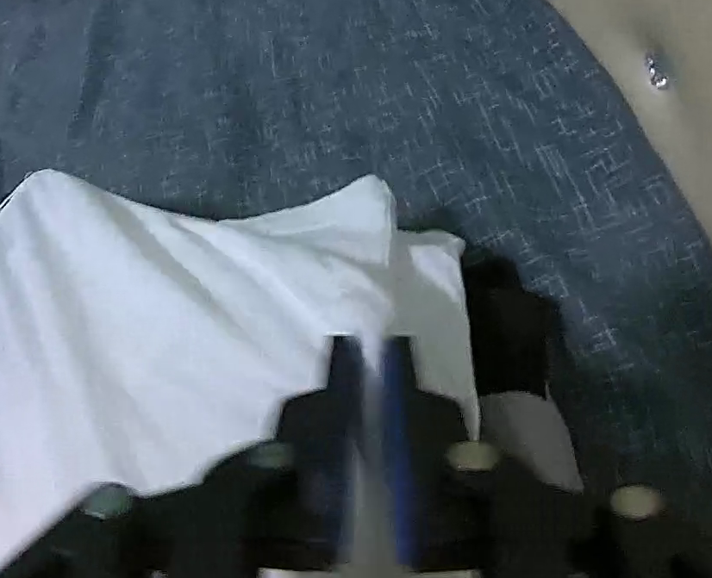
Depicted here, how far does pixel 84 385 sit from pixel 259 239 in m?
0.08

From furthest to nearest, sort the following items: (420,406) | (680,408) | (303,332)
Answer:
(680,408) → (303,332) → (420,406)

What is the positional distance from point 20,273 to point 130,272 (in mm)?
62

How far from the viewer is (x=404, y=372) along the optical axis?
11.3 cm

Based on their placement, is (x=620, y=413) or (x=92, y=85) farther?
(x=92, y=85)

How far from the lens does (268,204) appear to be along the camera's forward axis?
0.27 meters

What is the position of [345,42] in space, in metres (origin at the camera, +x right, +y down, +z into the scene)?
(-0.007, -0.144, 0.289)

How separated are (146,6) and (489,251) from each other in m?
0.35

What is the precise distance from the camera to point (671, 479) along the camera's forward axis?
16.6 cm

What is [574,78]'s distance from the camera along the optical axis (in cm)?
23.2

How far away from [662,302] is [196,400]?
176mm

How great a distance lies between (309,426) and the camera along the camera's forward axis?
0.328ft

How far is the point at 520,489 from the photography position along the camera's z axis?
0.08 metres

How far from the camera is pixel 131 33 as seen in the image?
14.20 inches

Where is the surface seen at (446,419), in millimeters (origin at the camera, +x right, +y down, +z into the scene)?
(17, 25, 99)

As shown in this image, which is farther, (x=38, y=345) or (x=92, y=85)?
(x=92, y=85)

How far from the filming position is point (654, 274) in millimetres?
194

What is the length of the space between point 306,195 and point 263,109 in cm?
6.9

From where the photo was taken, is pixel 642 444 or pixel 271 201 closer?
pixel 642 444

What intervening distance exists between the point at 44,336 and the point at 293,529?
5.73 inches

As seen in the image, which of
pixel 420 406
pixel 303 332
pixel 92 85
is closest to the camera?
pixel 420 406

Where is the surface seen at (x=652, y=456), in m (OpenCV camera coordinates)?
(0.109, 0.066, 0.172)

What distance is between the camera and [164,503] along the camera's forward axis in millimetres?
80
